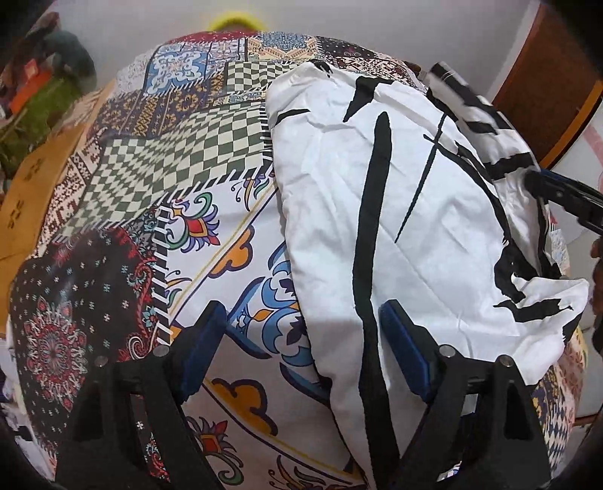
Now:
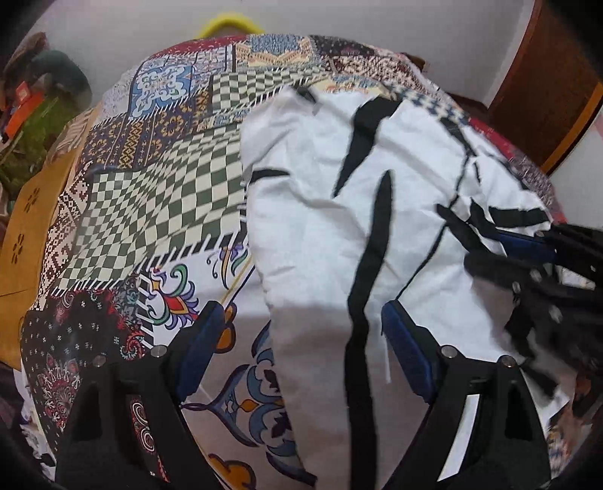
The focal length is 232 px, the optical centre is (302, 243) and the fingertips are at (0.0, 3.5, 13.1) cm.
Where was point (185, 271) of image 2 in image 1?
[210, 197]
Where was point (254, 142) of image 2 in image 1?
[279, 98]
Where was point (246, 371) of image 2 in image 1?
[261, 284]
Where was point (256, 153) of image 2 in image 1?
[280, 104]
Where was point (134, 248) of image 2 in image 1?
[150, 193]
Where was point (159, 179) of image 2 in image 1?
[178, 141]
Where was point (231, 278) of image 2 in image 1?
[253, 201]
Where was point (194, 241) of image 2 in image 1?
[219, 174]
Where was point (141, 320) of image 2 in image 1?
[156, 245]
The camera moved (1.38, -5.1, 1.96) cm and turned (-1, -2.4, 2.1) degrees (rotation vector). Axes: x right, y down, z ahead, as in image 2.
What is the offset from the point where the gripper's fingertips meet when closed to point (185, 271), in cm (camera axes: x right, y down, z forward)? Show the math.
Same point in image 1: (210, 197)
Lens distortion: too large to triangulate
Estimated depth ≈ 13.5 cm
Right of the camera ≈ -7.5 cm
Down from the camera ≈ 1.8 cm
Offset = (right, down, depth) − fingertips = (-7.5, 1.8, 13.5) − (0.0, 3.5, 13.1) = (-7.5, -1.7, 0.4) cm
Would closing now pinch that exact spot? no
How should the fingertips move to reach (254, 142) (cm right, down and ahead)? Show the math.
Same point in image 1: (279, 98)
Lens distortion: too large to triangulate
Estimated depth ≈ 11.9 cm
Right of the camera ≈ -2.7 cm
Down from the camera ≈ -5.6 cm
Offset = (right, down, depth) − fingertips = (-2.7, -5.6, 11.9) − (0.0, 3.5, 13.1) = (-2.7, -9.1, -1.2) cm
Would closing now pinch that exact spot? no
